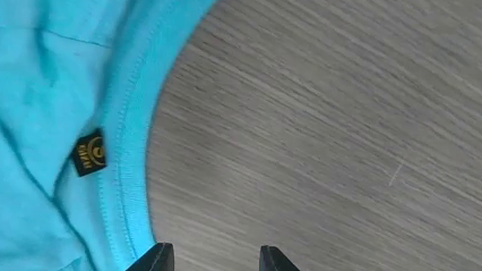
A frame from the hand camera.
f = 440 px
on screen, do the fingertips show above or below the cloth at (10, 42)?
below
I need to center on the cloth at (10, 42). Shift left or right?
left
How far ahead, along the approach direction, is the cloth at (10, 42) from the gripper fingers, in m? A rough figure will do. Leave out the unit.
0.09
